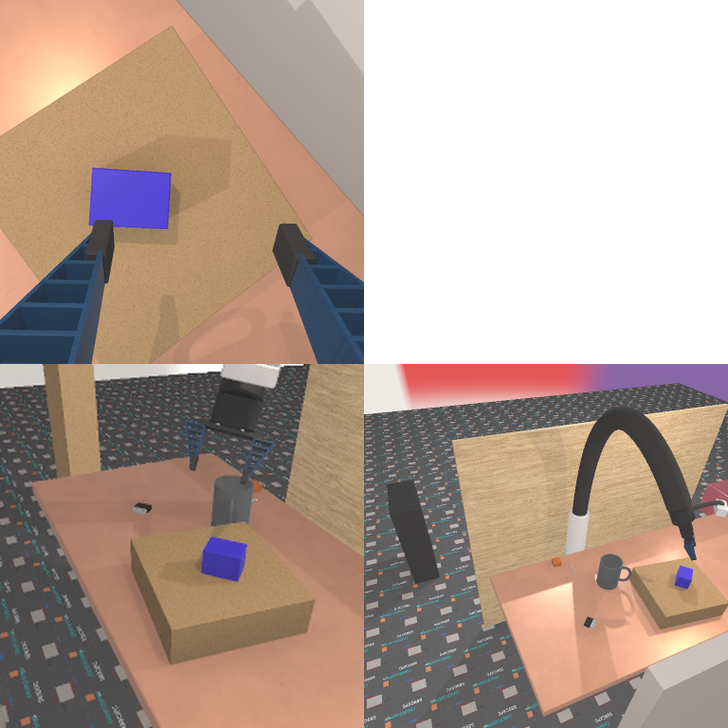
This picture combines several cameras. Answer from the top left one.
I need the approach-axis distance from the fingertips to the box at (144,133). 0.157 meters.
